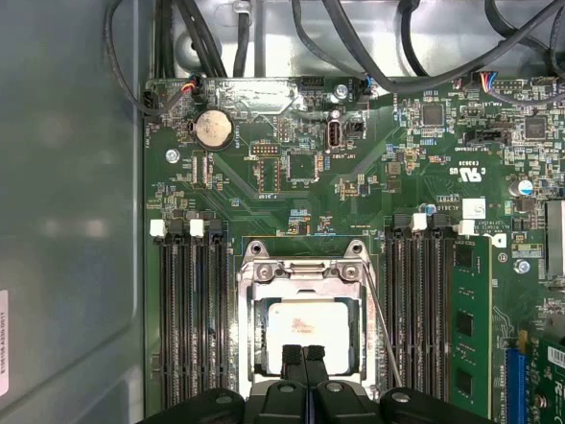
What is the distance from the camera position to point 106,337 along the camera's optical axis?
17.3 cm

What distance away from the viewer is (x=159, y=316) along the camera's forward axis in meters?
0.21

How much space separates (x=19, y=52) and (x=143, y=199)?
0.356ft

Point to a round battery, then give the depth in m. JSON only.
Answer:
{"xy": [210, 128], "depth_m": 0.208}

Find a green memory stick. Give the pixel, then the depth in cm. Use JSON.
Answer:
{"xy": [472, 316], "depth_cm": 18.7}

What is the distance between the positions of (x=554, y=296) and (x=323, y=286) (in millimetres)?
131

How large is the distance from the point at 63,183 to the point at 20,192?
0.96 inches

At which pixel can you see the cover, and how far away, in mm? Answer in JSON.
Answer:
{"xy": [304, 276], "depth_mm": 205}

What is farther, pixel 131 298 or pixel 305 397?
pixel 131 298

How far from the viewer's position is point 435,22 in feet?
0.75

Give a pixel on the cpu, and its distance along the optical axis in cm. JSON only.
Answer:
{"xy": [309, 328], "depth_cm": 20.2}

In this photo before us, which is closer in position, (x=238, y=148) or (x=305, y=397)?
(x=305, y=397)

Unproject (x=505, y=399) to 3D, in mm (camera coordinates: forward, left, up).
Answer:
(209, -124, -105)

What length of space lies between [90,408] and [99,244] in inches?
2.73

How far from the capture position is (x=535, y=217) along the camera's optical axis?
21.2cm

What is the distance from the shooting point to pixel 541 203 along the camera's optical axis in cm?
21.2

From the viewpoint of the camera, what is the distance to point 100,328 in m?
0.17

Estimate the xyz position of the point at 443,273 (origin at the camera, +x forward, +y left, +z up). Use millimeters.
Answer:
(206, -88, -34)

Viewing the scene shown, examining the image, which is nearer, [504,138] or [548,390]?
[548,390]

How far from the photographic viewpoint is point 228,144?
0.697 ft

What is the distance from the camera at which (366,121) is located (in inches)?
8.41
